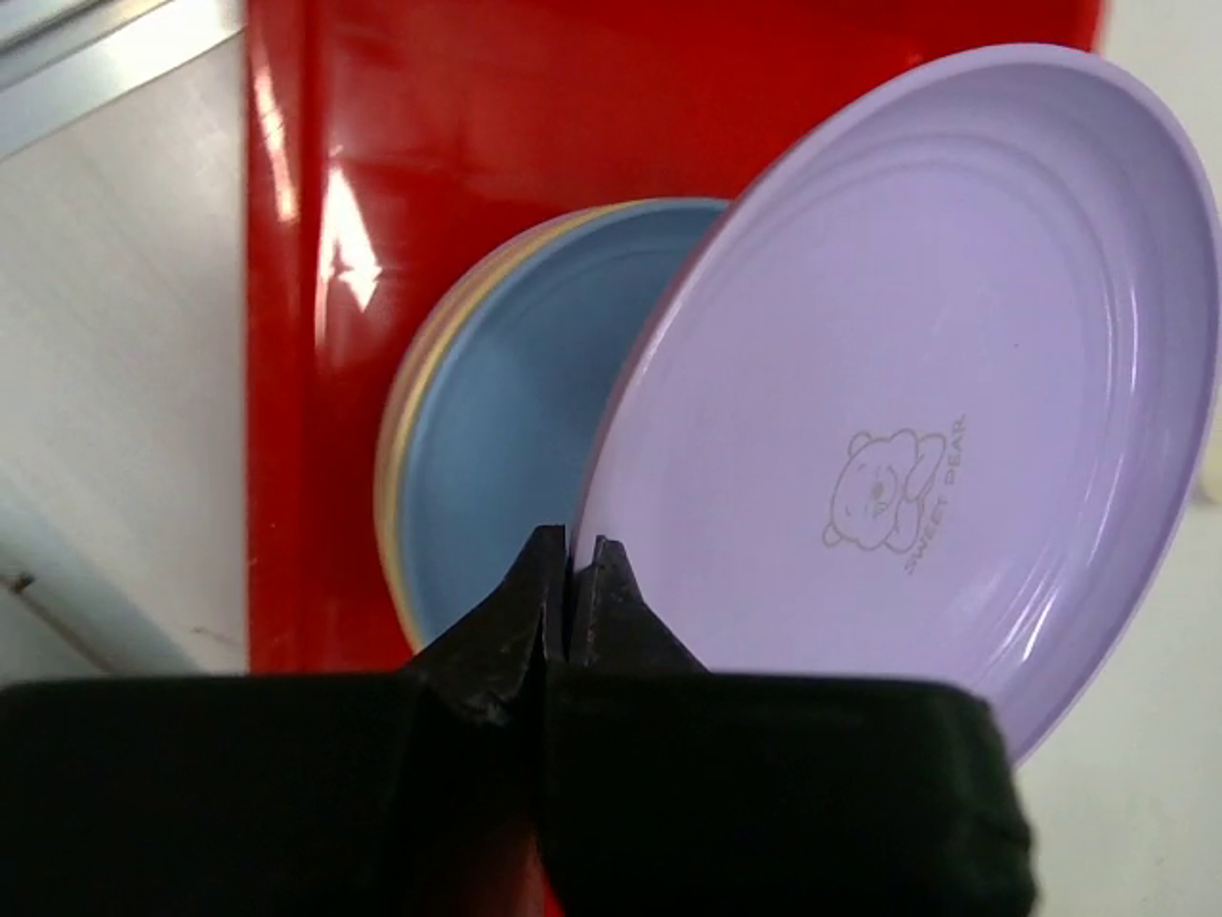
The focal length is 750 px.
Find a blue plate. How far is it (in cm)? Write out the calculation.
Pixel: (497, 440)
Edge pixels: (406, 632), (613, 208)
Size in the image = √((613 − 406)² + (632 − 208)²) = 472 px
Actual size ≈ 13.4 cm
Distance from the camera = focal length × actual size ÷ size in the image = 750 × 13.4 ÷ 472 = 21.3 cm
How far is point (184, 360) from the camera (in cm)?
24.5
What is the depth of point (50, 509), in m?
0.240
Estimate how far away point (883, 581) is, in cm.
19.8
